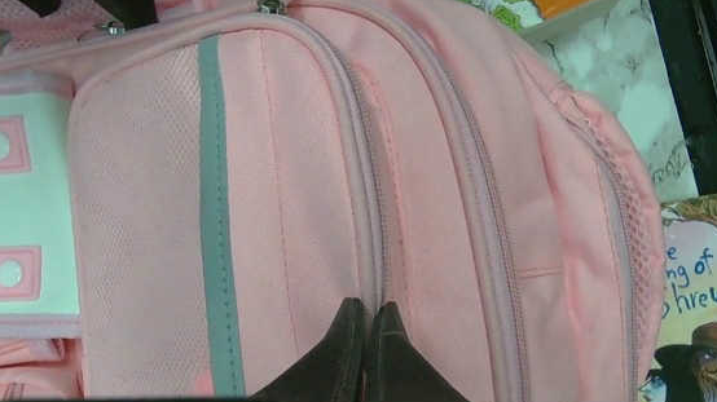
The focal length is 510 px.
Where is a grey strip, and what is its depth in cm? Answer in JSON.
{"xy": [218, 268], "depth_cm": 17.2}
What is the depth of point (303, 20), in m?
0.191
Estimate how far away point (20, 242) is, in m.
0.231
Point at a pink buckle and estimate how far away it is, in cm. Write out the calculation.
Location: (8, 270)
Edges: (9, 248), (9, 300)
Apparent size = 300 - 248 = 52 px
True size ≈ 2.4 cm
Distance from the camera = focal length * true size / apparent size = 510 * 2.4 / 52 = 23.5 cm
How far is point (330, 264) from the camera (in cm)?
16.1
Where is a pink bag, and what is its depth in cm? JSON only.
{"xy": [321, 136], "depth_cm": 16.6}
